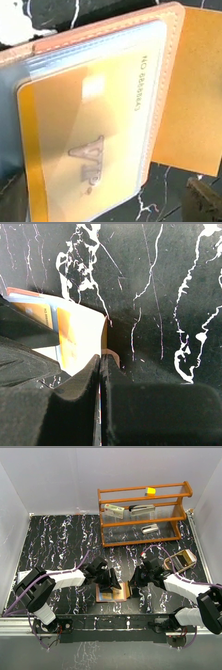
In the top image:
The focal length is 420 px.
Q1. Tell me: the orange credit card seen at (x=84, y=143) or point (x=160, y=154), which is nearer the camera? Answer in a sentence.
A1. The orange credit card seen at (x=84, y=143) is closest.

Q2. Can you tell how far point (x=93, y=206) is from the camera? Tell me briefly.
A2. Roughly 17.9 centimeters.

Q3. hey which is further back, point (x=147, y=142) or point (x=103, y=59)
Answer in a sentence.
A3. Point (x=147, y=142) is further away.

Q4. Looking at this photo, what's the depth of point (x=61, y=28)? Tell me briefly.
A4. Roughly 12.9 centimeters.

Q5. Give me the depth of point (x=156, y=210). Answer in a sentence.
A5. It's roughly 26.8 centimeters from the lens.

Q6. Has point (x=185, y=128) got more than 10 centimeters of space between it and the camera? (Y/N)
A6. Y

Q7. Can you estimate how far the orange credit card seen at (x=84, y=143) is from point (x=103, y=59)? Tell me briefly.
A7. Somewhere around 3.3 centimeters.

